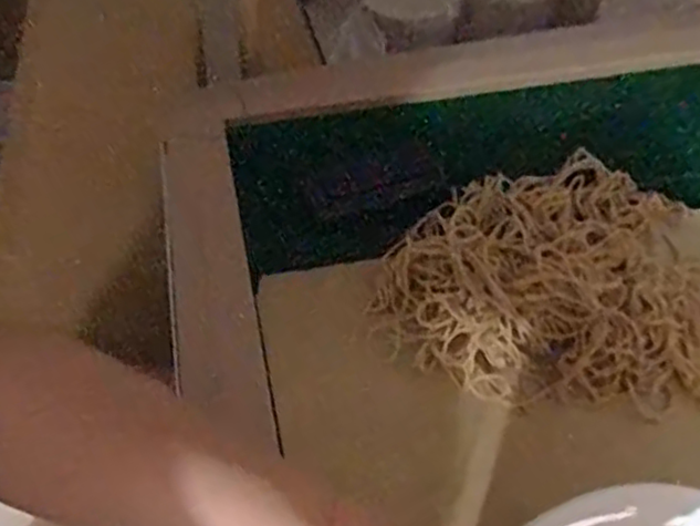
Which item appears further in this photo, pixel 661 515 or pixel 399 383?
pixel 399 383

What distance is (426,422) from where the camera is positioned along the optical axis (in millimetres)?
457

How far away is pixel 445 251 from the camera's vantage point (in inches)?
18.46

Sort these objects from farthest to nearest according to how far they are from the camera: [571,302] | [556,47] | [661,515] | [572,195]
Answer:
[556,47] > [572,195] > [571,302] > [661,515]

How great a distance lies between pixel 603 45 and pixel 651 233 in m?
0.184

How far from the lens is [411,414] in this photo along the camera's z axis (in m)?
0.459

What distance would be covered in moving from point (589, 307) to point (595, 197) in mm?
106

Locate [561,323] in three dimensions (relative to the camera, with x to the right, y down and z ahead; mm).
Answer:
(124, 36, 452)

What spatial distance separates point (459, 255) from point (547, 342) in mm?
74

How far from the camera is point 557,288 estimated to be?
0.444 m

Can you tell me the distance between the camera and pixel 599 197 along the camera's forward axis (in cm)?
52.1

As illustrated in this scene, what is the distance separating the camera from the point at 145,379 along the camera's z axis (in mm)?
378

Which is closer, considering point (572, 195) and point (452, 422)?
point (452, 422)

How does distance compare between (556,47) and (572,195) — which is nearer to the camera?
(572,195)

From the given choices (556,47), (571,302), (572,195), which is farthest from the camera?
(556,47)

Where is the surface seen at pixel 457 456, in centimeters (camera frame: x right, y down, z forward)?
(6.4, 11.8, 45.5)

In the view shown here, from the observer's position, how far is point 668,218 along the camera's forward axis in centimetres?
52.6

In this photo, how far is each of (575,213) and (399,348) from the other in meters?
0.149

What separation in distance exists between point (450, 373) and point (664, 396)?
0.129 m

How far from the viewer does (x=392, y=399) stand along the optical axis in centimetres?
46.0

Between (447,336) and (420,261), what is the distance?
51 mm

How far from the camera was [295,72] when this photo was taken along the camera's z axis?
53.8cm

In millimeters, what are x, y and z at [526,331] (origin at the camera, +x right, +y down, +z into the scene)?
(105, 41, 455)
